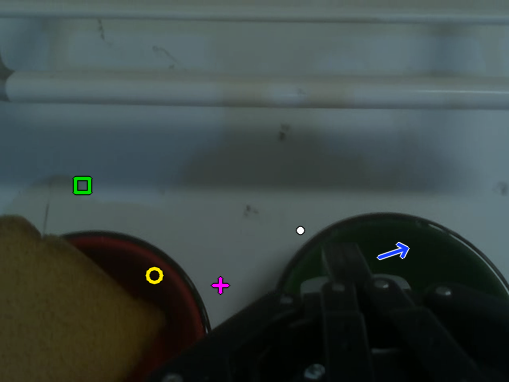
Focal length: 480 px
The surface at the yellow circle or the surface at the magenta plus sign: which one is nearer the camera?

the surface at the yellow circle

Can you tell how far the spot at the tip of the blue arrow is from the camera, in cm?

31.7 cm

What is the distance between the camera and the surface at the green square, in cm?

38.7 cm

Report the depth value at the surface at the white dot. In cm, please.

37.1 cm

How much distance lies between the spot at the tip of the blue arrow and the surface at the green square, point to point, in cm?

24.9 cm

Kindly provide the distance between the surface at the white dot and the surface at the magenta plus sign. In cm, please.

7.4 cm

